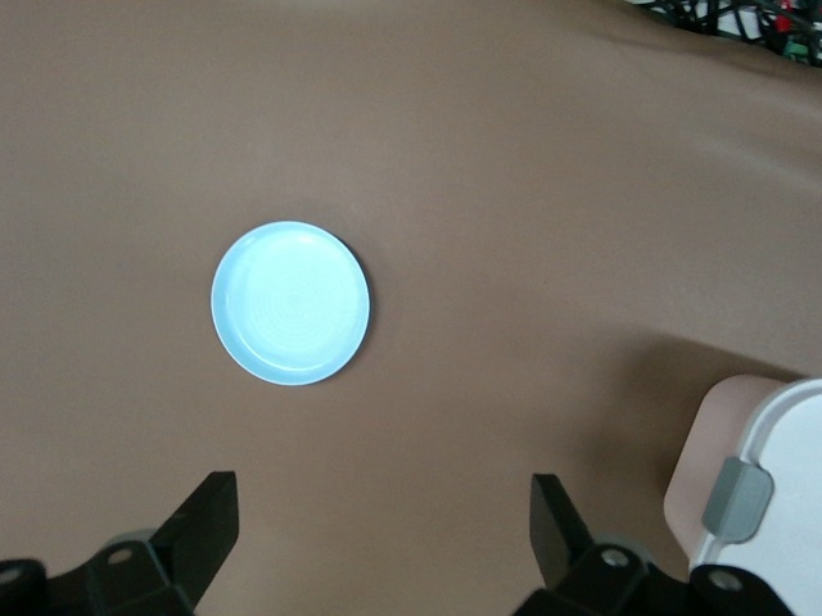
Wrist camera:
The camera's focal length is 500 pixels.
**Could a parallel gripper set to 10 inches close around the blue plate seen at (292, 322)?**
Yes

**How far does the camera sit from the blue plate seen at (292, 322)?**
Maybe 57.5 centimetres.

